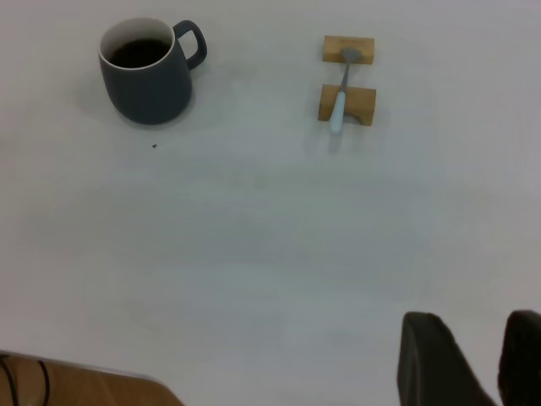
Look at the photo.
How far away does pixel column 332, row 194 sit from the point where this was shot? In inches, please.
21.5 inches
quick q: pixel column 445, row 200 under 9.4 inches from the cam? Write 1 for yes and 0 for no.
0
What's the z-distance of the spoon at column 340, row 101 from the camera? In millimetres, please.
556 millimetres
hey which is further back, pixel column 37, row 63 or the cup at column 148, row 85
pixel column 37, row 63
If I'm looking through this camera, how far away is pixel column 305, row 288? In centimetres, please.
49.4 centimetres
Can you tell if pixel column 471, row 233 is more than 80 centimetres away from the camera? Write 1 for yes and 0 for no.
0
